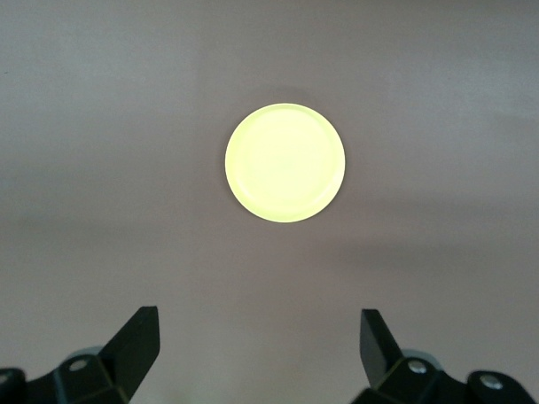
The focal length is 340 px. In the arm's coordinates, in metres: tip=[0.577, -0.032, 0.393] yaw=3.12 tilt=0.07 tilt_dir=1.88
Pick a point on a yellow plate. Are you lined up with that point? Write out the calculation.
Yellow plate: pixel (285, 162)
Where the gripper would land: (271, 185)
Gap right in the image ≈ 0.024 m
Gap up in the image ≈ 0.038 m
Image right, in the arm's axes = (cos(yaw), sin(yaw)) = (cos(3.12), sin(3.12)) = (-1.000, 0.022)
Image up, in the arm's axes = (-sin(yaw), cos(yaw)) = (-0.022, -1.000)
Move = gap right * image right + gap up * image up = 0.024 * (-1.000, 0.022) + 0.038 * (-0.022, -1.000) = (-0.025, -0.037) m
Target = tip + move = (0.577, -0.032) + (-0.025, -0.037) = (0.552, -0.069) m
Length of the move = sqrt((-0.025)^2 + (-0.037)^2) = 0.045 m
Lined up (within 0.02 m)? 0.045 >= 0.02, so no
